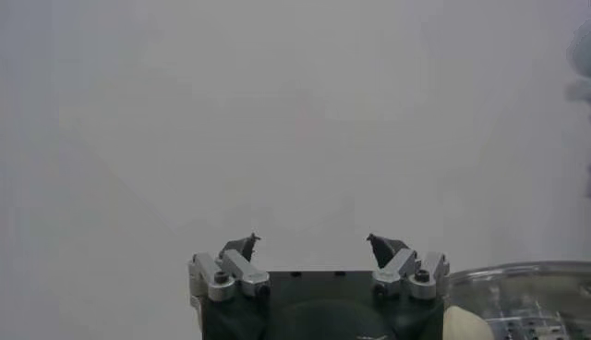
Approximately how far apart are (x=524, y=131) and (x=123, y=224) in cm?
85.3

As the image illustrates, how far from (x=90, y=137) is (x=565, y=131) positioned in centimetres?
99.4

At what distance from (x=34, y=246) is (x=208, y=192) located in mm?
372

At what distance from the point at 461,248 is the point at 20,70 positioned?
978 mm

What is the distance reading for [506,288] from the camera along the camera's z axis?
0.433 metres

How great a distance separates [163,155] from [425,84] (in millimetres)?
559

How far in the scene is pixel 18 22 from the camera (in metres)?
0.616

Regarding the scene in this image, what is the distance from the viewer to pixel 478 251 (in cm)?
62.5

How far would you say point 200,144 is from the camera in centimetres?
61.8

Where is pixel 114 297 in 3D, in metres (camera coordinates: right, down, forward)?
(-0.371, 0.257, 0.613)

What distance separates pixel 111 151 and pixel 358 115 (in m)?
0.513

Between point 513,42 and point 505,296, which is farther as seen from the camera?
point 513,42

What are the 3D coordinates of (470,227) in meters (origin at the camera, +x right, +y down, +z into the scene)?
(0.360, 0.117, 0.626)

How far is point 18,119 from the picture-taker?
0.618 meters

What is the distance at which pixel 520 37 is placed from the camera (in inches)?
25.01

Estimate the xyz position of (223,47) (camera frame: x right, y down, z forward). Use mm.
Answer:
(-154, -256, 628)

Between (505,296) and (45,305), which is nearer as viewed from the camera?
(505,296)

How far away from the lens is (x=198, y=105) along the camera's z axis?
24.43 inches

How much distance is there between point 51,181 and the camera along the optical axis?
0.618 m

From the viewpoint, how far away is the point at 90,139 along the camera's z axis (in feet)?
2.035
